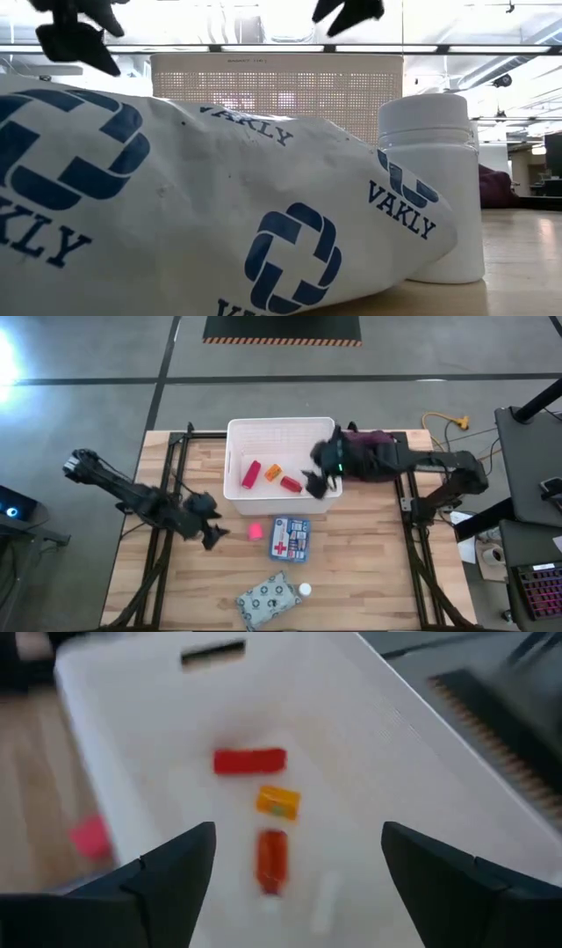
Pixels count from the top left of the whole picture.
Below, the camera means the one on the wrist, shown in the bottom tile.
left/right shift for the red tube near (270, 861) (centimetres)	left 2.6
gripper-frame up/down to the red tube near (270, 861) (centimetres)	down 16.0
